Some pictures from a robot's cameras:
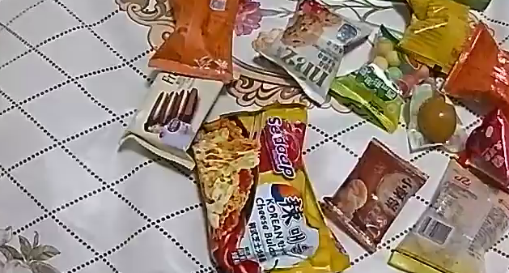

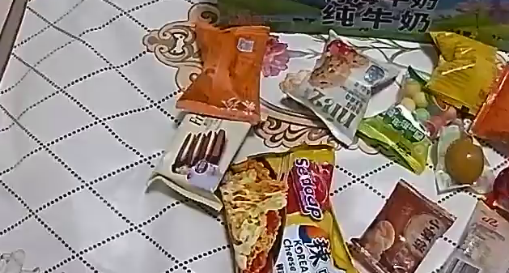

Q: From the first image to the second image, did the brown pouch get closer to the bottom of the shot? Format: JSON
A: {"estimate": "yes"}
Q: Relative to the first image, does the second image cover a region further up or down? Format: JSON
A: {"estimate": "up"}
